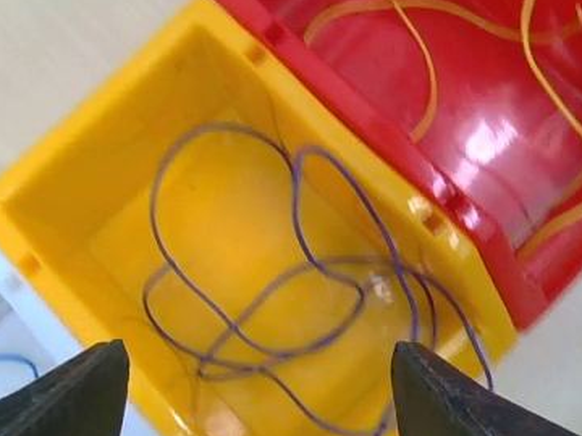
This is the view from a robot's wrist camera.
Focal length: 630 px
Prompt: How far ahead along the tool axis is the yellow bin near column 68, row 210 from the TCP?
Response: The along-axis distance from the fingertips to the yellow bin near column 68, row 210 works out to 0.109 metres.

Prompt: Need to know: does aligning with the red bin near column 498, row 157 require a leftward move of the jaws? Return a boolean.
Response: false

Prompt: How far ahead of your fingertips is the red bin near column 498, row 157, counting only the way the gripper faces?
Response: The remaining forward travel before the fingers are even with the red bin near column 498, row 157 is 0.149 metres.

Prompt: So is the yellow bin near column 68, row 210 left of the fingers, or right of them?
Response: The yellow bin near column 68, row 210 is positioned to the gripper's left.

